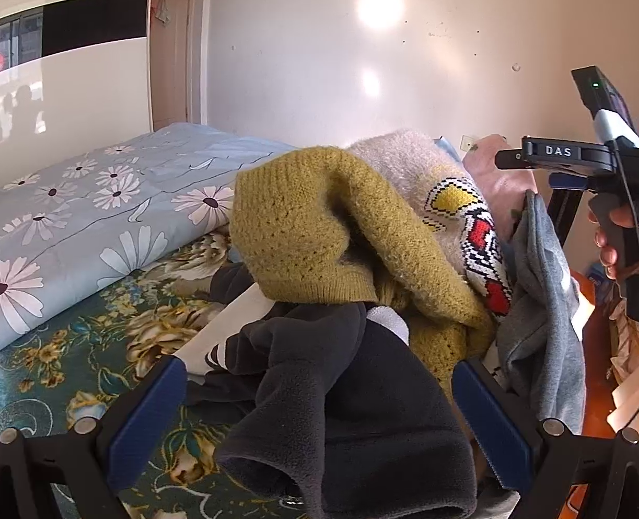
distance from camera to the grey garment @ column 541, row 292? (Unit: centimeters) Answer in a sentence.
Seen from the camera, the grey garment @ column 541, row 292 lies at a depth of 18.8 cm.
depth of the light blue floral quilt @ column 49, row 219
(Unit: centimeters) Answer in a sentence.
From the viewpoint of this photo, the light blue floral quilt @ column 49, row 219 is 55.9 cm away.
The dark fleece garment @ column 352, row 397 is how far from the camera? (Unit: centimeters) Answer in a sentence.
The photo places the dark fleece garment @ column 352, row 397 at a depth of 20.0 cm.
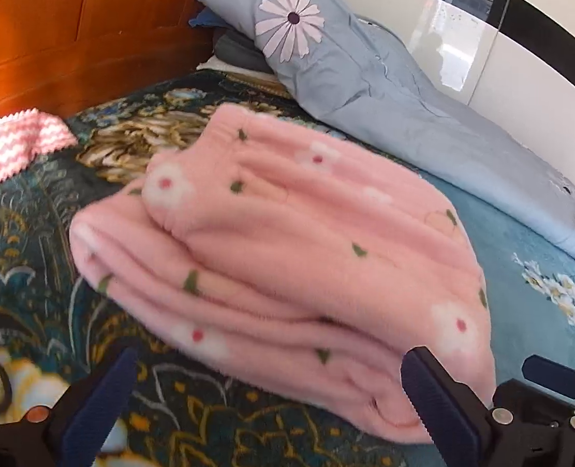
distance from camera to the pink fleece garment @ column 287, row 267? (Unit: centimeters) Answer in a sentence.
Seen from the camera, the pink fleece garment @ column 287, row 267 lies at a depth of 16.5 cm.
depth of the spot at pixel column 75, row 346
(Unit: centimeters) Answer in a sentence.
From the viewpoint of this photo, the spot at pixel column 75, row 346 is 15.8 cm away.
The spot at pixel column 509, row 95 is how far from the camera? (Unit: centimeters) Answer in a sentence.
The photo places the spot at pixel column 509, row 95 at a depth of 136.9 cm.
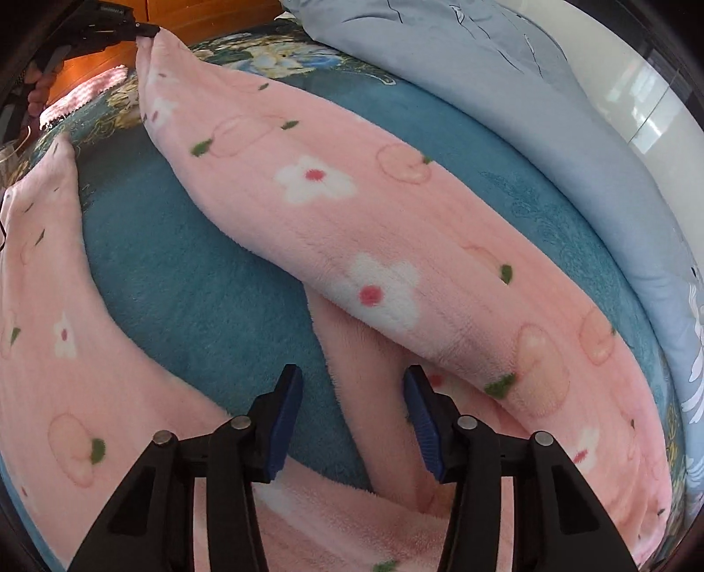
distance from camera to the pink fleece garment @ column 352, row 229? (Unit: centimeters) Answer in a sentence.
Seen from the camera, the pink fleece garment @ column 352, row 229 lies at a depth of 12.3 cm.
depth of the spot at pixel column 161, row 167
(Unit: centimeters) Answer in a sentence.
From the viewpoint of this photo, the spot at pixel column 161, row 167 is 16.2 cm away.
The spot at pixel column 245, row 266 is how far from the camera? (Unit: centimeters) Answer in a sentence.
The photo places the spot at pixel column 245, row 266 at a depth of 13.8 cm.
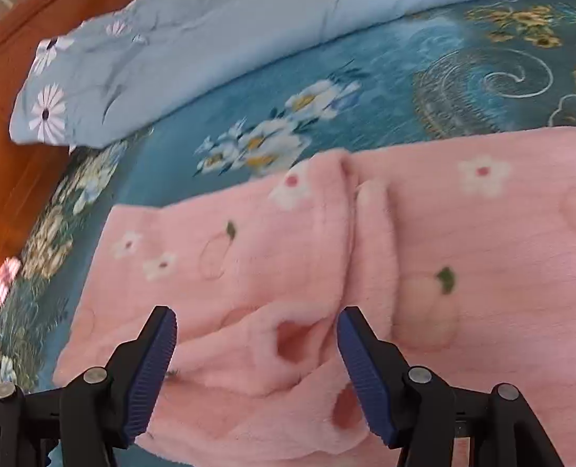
distance from camera to the spot at pixel column 69, row 107? (Unit: centimeters) Answer in a sentence.
Seen from the camera, the spot at pixel column 69, row 107 lies at a depth of 64.0 cm.
depth of the spot at pixel column 374, row 196
(Unit: centimeters) Answer in a sentence.
From the viewpoint of this photo, the spot at pixel column 374, row 196 is 19.9 cm away.
The spot at pixel column 79, row 262 is how far from the camera? (Unit: centimeters) Answer in a sentence.
The photo places the spot at pixel column 79, row 262 at a depth of 45.0 cm.
